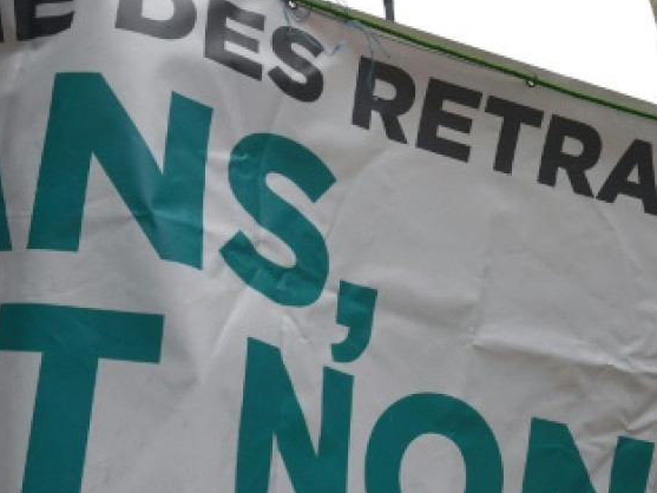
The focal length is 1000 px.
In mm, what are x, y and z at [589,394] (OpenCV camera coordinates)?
(672, 385, 2578)

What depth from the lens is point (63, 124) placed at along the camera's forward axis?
2190 mm

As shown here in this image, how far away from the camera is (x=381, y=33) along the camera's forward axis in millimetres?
2687

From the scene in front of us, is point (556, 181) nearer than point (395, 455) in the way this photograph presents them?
No

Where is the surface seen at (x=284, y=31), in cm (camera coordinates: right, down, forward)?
(-11, -54, 257)

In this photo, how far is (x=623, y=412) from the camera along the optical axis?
2.61 meters

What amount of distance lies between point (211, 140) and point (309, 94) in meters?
0.33

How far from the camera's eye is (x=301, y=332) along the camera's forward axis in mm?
2243

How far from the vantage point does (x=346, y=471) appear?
85.7 inches

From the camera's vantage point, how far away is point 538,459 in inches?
96.3

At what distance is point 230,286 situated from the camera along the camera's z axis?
2188 millimetres

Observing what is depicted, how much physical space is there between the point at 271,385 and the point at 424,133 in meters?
0.86

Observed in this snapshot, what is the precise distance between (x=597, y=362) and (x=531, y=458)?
0.35 metres

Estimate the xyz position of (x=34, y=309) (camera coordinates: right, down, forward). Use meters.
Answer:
(-0.60, 0.13, 2.02)

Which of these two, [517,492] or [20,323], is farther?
[517,492]

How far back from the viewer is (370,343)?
2337 millimetres

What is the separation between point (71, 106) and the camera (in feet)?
7.26

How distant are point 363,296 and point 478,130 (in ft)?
2.09

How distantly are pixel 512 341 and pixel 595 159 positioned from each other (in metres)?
0.65

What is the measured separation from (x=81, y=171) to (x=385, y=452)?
92 cm
